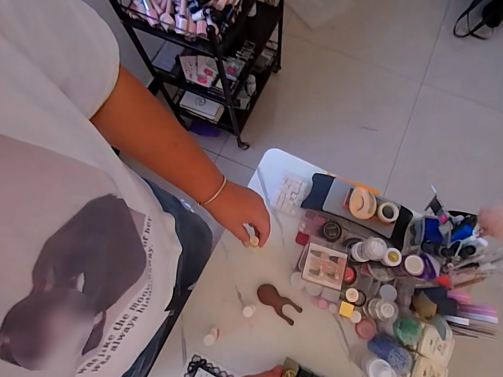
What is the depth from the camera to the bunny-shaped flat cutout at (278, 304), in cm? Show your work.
Edge pixels: (256, 292), (294, 321)
Physical size across the view ≈ 9.2 cm
Apparent size = sqrt((294 - 256)^2 + (321 - 292)^2) = 48 px
Focal length ≈ 310 px
Depth = focal length * physical size / apparent size = 310 * 9.2 / 48 = 59.4 cm
